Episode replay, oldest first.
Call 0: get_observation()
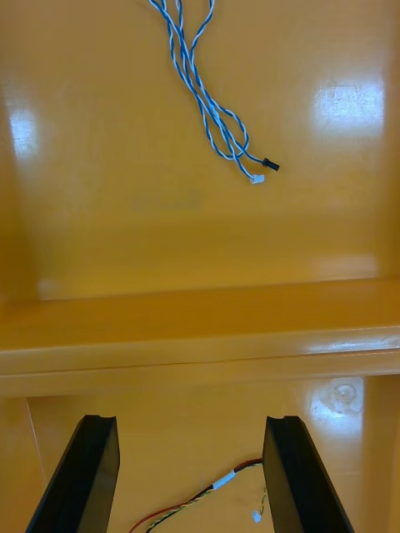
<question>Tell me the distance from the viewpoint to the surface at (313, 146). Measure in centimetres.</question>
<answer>21.3</answer>
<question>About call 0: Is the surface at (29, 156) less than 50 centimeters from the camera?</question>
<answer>yes</answer>
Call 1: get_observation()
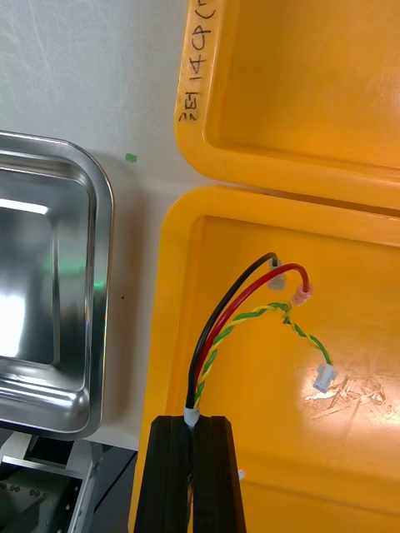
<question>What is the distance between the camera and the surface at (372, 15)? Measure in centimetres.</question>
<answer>19.0</answer>
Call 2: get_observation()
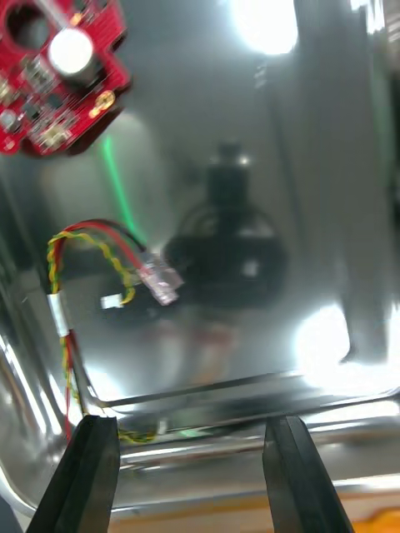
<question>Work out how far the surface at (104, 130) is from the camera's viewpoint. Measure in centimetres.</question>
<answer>15.3</answer>
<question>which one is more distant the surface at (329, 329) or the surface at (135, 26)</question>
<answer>surface at (329, 329)</answer>
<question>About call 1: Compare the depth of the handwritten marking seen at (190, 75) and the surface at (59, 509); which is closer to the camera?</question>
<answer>handwritten marking seen at (190, 75)</answer>
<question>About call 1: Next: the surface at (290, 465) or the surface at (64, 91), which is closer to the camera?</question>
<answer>surface at (64, 91)</answer>
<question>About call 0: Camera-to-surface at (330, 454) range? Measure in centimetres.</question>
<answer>27.8</answer>
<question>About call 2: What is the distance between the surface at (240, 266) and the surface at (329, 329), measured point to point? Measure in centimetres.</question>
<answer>5.7</answer>
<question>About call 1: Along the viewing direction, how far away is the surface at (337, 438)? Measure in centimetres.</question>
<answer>29.6</answer>
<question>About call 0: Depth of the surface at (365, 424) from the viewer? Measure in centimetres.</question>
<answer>27.1</answer>
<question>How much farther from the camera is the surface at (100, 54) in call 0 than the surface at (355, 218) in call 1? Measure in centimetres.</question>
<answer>3.1</answer>
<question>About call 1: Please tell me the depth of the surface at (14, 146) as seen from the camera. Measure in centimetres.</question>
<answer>21.1</answer>
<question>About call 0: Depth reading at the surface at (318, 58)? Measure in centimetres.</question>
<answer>19.9</answer>
